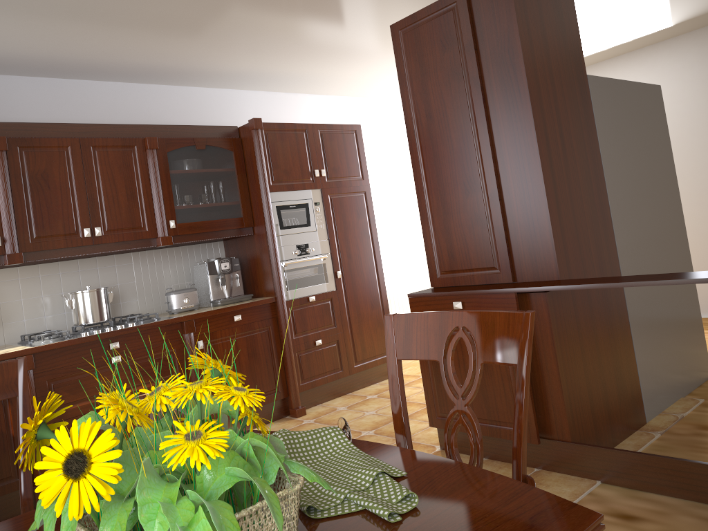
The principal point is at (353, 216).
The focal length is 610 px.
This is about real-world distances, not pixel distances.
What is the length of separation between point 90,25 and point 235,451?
317 cm

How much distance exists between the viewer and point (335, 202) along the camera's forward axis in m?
4.64

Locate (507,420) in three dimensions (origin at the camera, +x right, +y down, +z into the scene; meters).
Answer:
(0.68, 0.90, 2.69)

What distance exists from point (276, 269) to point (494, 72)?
203cm

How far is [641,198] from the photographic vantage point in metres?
3.30

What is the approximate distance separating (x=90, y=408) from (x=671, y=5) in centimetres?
467

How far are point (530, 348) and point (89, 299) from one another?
3173 millimetres

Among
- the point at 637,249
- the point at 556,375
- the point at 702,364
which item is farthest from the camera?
the point at 702,364

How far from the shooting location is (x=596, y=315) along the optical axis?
2812 millimetres

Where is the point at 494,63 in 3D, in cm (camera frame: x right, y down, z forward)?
(64, -70, 281)

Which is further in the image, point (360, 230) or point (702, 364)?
point (360, 230)

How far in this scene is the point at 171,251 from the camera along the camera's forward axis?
14.2 ft

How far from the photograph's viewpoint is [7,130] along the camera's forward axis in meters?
3.34

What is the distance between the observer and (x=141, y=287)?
13.6 ft

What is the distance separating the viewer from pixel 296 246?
14.3 ft

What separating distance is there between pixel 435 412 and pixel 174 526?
2.62m

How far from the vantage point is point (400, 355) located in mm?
1189

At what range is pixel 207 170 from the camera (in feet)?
13.4

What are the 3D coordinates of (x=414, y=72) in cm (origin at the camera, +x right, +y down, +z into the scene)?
(31, -74, 314)

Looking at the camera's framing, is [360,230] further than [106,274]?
Yes

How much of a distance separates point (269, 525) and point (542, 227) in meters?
2.26

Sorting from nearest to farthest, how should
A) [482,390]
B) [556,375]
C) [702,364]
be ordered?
[556,375] < [482,390] < [702,364]

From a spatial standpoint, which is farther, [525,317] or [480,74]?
[480,74]
